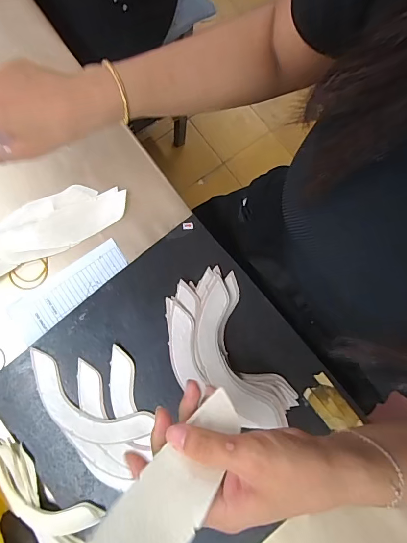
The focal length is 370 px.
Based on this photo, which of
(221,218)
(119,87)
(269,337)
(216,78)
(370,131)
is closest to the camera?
(370,131)

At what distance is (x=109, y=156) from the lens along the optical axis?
45.1cm

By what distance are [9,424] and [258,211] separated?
1.310 feet

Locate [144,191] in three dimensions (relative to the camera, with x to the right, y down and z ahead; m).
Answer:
(-0.075, -0.097, 0.449)

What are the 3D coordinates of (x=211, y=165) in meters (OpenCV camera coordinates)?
(0.018, -0.351, 1.250)

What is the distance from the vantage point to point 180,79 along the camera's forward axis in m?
0.344

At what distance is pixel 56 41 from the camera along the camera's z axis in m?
0.483

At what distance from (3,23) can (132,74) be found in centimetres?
29.9

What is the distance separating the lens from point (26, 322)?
40.8 cm

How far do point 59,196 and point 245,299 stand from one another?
25.4cm

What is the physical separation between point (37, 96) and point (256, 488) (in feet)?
1.079

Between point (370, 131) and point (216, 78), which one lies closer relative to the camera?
point (370, 131)

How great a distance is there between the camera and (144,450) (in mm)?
370

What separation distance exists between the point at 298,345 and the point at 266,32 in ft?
1.016

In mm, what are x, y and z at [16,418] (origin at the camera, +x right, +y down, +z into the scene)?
(-199, 156, 368)

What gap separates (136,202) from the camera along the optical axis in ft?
1.469

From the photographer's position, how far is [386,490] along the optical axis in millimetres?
252

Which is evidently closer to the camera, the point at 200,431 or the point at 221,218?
the point at 200,431

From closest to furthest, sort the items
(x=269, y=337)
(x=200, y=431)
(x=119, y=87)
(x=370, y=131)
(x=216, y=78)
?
1. (x=370, y=131)
2. (x=200, y=431)
3. (x=119, y=87)
4. (x=216, y=78)
5. (x=269, y=337)

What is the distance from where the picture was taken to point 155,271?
0.413 meters

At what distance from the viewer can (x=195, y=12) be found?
0.748 m

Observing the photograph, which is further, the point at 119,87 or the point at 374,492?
the point at 119,87

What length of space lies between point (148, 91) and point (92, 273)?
208 mm
